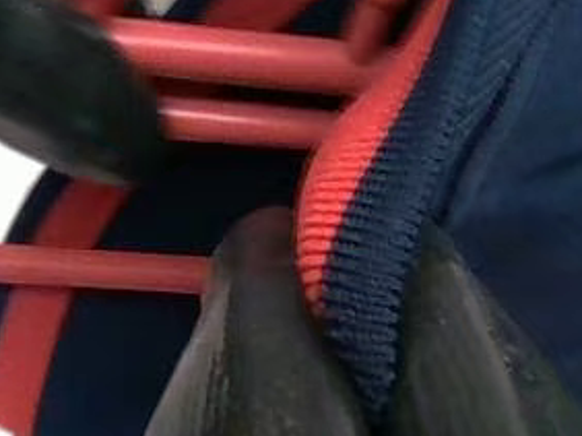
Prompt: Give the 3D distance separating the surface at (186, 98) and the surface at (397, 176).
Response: 50 mm

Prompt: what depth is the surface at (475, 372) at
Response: 61 mm

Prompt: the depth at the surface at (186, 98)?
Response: 113 mm

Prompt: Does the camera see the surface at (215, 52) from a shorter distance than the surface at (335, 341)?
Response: no

